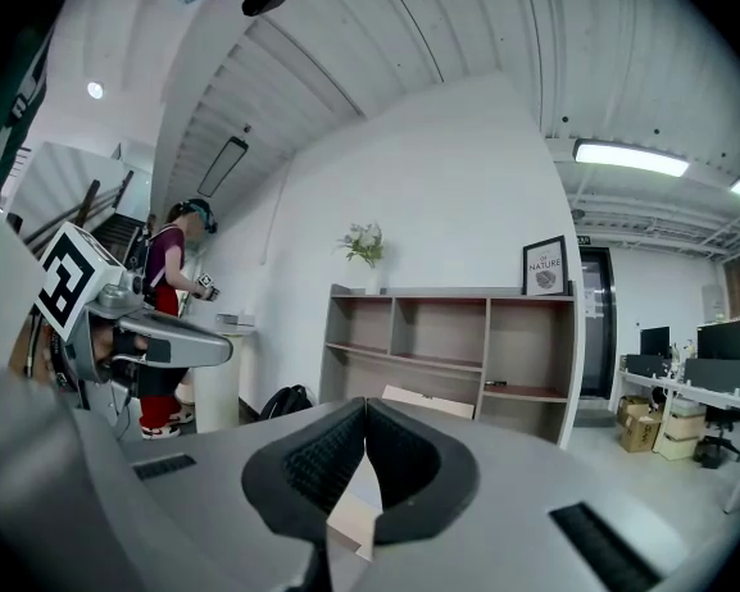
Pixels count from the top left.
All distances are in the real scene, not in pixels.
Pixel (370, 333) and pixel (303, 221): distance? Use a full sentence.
The distance of pixel (370, 333) from pixel (303, 221) is about 1.026 m.
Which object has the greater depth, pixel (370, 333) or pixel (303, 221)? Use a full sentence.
Between pixel (370, 333) and pixel (303, 221), the greater distance from the camera belongs to pixel (303, 221).
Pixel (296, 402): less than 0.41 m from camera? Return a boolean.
False
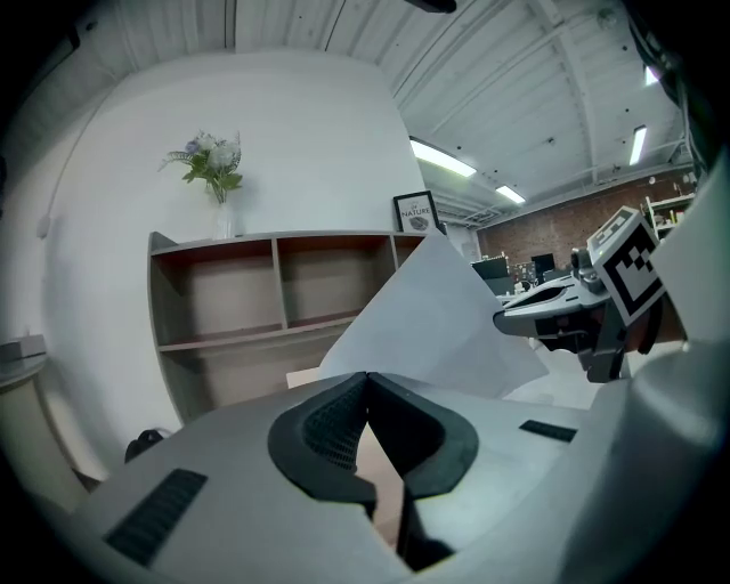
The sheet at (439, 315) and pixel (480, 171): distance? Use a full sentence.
The distance of the sheet at (439, 315) from pixel (480, 171) is about 4.127 m.
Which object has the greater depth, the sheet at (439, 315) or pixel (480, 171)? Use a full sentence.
Between the sheet at (439, 315) and pixel (480, 171), the greater distance from the camera belongs to pixel (480, 171).
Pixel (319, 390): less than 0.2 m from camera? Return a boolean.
True
